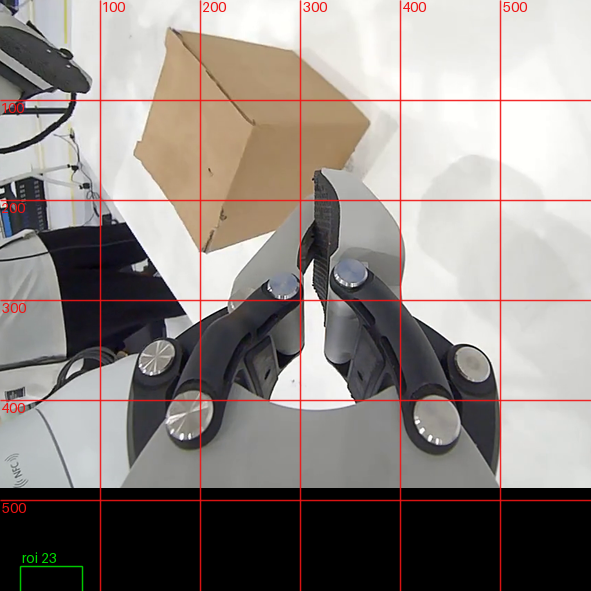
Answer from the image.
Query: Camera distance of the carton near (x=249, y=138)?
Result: 13.1 centimetres.
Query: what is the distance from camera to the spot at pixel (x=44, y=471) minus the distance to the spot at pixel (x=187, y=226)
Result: 20.7 centimetres.
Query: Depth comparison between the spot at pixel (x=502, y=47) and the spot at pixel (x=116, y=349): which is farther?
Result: The spot at pixel (x=116, y=349).
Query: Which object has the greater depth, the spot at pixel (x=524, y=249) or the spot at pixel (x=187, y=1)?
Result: The spot at pixel (x=187, y=1).
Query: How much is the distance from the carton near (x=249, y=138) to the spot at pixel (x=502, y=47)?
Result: 11.3 centimetres.
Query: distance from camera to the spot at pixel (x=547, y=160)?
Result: 12.0 centimetres.
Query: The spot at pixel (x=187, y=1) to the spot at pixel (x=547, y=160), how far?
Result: 31.0 centimetres.
